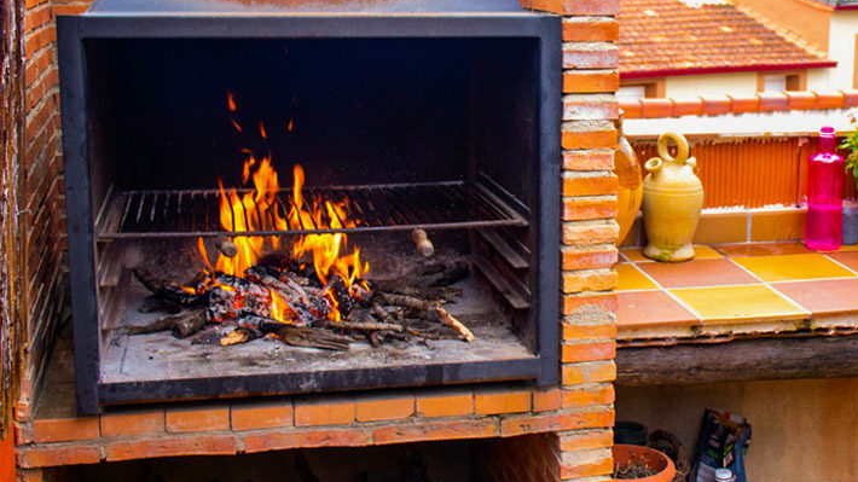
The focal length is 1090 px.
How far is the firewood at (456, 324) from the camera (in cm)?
317.2
